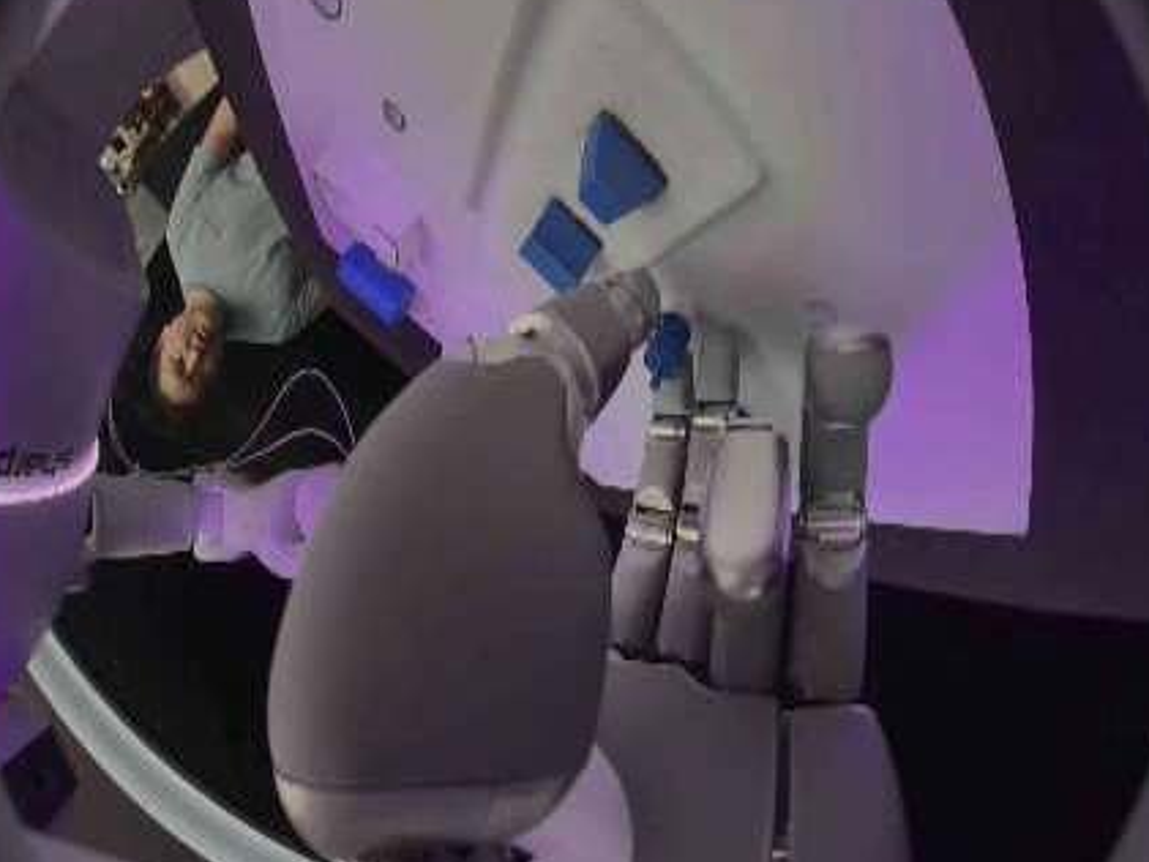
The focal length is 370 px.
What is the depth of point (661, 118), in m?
0.075
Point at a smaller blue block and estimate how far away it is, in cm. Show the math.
Location: (560, 249)
Edges: (536, 230), (588, 265)
Size in pixels = sqrt((588 - 536)**2 + (265 - 230)**2) = 63 px
Real size ~ 1.9 cm
Distance = focal length * real size / size in pixels = 370 * 1.9 / 63 = 11.2 cm
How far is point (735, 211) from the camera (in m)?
0.089
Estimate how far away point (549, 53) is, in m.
0.078
